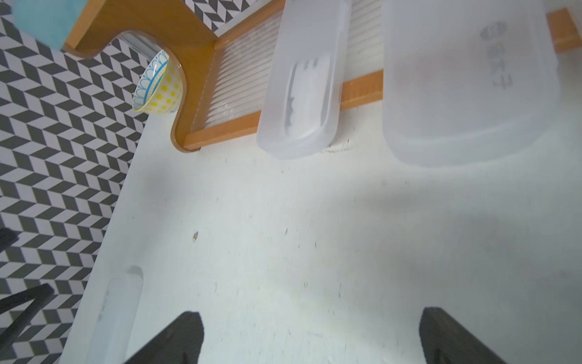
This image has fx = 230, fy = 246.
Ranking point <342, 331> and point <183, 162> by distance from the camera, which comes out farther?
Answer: point <183, 162>
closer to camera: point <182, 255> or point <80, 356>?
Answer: point <182, 255>
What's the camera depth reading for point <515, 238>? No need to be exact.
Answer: 119 millimeters
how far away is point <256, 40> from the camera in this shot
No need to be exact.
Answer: 301 millimeters
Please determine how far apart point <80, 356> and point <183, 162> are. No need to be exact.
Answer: 344 millimeters
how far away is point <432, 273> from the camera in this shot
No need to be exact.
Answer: 134 millimeters
